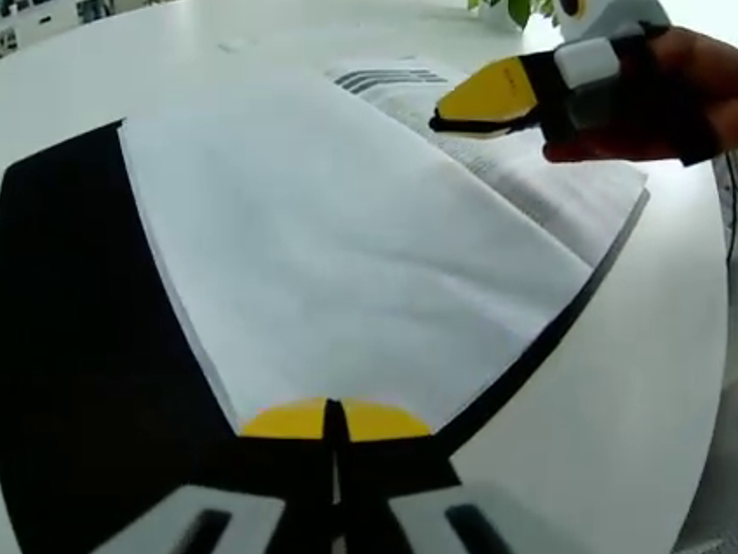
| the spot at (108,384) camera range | 115 mm. |
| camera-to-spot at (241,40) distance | 390 mm. |
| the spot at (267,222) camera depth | 181 mm. |
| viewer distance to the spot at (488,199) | 212 mm. |
